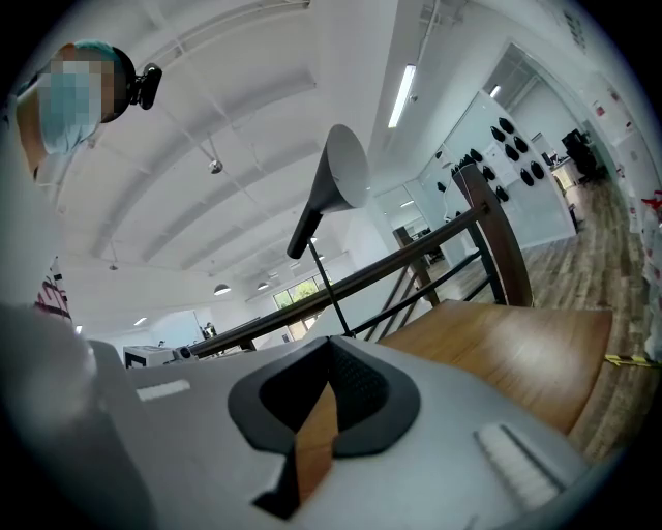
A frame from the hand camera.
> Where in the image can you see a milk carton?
I can't see the milk carton here.
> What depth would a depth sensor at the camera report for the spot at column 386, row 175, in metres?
approximately 3.55 m
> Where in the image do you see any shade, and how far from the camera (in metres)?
column 344, row 171, 0.26 m
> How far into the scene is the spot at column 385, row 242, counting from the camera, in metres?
approximately 3.27 m
